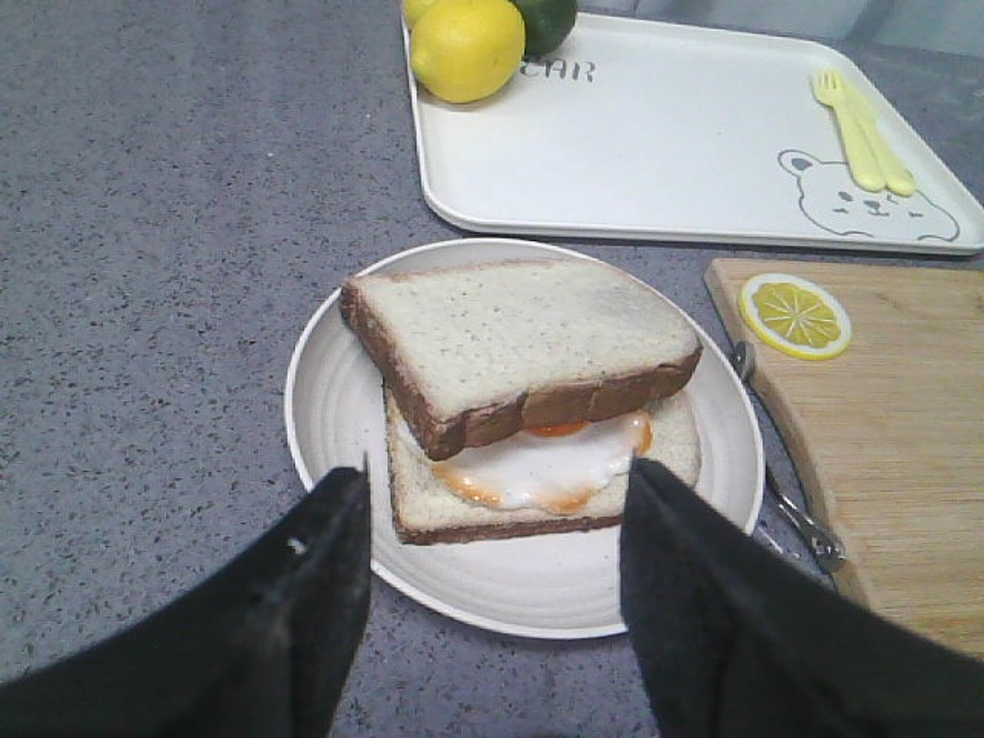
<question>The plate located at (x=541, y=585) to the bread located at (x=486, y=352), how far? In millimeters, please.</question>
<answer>~91 mm.</answer>
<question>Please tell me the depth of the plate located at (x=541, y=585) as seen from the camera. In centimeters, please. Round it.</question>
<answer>~29 cm.</answer>
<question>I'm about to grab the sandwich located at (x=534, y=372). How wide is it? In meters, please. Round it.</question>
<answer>~0.13 m.</answer>
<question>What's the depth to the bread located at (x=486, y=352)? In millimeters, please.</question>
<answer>~295 mm.</answer>
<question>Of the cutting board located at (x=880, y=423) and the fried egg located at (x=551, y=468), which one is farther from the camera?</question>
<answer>The cutting board.</answer>
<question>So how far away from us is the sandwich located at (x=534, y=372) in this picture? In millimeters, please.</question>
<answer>~288 mm.</answer>
